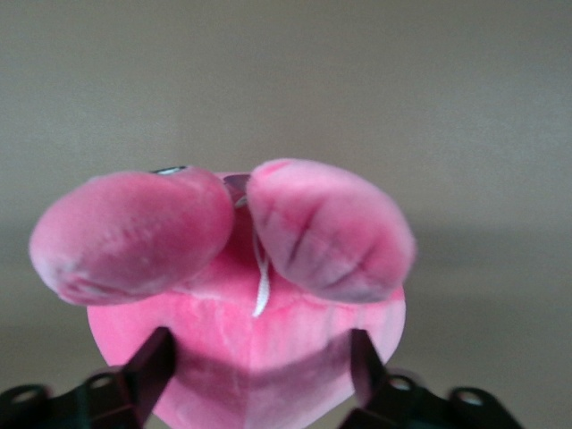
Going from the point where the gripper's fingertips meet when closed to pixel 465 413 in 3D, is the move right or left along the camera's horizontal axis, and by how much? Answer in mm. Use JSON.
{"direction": "right", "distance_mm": 59}

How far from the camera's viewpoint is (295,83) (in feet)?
0.853

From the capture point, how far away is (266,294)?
0.407 ft

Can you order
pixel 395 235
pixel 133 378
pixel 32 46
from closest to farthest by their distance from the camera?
pixel 395 235 < pixel 133 378 < pixel 32 46

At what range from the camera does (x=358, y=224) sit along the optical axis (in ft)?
0.296

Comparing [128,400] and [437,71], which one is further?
[437,71]

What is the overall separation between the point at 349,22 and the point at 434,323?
0.244 meters

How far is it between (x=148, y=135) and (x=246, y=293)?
188 mm

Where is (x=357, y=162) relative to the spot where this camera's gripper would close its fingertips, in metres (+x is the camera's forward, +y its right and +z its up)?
(0.102, 0.064, 0.101)

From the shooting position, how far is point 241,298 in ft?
0.409

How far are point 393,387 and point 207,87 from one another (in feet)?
0.768

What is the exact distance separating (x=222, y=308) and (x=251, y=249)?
0.025m

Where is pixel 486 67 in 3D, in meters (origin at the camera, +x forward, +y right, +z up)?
(0.260, 0.151, 0.113)

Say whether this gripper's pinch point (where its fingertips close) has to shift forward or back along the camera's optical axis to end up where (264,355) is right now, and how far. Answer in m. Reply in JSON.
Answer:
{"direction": "back", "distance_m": 0.036}

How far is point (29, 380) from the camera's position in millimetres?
281

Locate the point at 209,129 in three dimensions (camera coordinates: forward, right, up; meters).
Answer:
(0.263, -0.060, 0.066)

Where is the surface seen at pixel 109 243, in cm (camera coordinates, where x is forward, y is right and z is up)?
(8.3, -4.3, -0.7)

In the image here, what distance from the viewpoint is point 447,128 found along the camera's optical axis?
0.264m

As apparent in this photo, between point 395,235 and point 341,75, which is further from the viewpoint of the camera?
point 341,75

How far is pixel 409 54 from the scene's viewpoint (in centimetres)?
25.9

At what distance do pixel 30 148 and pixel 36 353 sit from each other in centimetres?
16.4

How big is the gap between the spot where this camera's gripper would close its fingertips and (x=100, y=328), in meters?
0.081

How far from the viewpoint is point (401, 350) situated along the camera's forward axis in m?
0.281

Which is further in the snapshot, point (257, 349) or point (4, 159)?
point (4, 159)

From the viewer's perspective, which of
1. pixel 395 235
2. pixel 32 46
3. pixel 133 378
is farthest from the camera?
pixel 32 46

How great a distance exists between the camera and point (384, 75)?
0.854 ft

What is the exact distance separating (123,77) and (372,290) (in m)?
0.253
